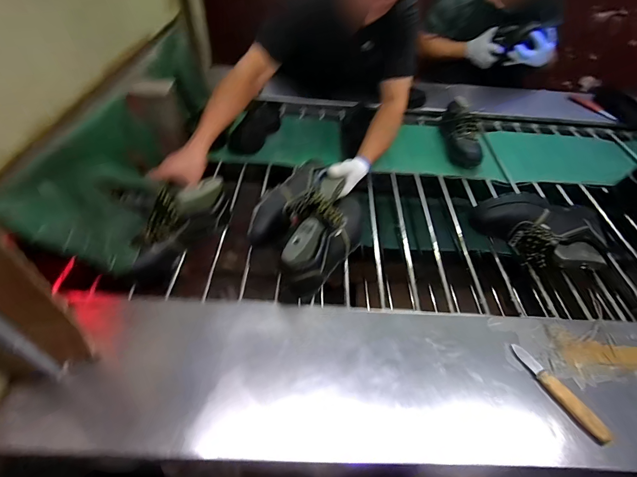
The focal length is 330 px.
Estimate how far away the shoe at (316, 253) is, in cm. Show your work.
Opposite edges: (358, 200), (285, 282)
Actual size across the view ≈ 23.1 cm
Size in the image = sqrt((358 - 285)^2 + (282 - 200)^2) = 110 px
Depth = focal length * actual size / size in the image = 330 * 23.1 / 110 = 69.3 cm
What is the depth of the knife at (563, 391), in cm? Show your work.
Opposite edges: (510, 345), (610, 441)
Actual size across the view ≈ 22.1 cm
Size in the image = sqrt((610 - 510)^2 + (441 - 345)^2) = 139 px
Depth = focal length * actual size / size in the image = 330 * 22.1 / 139 = 52.5 cm
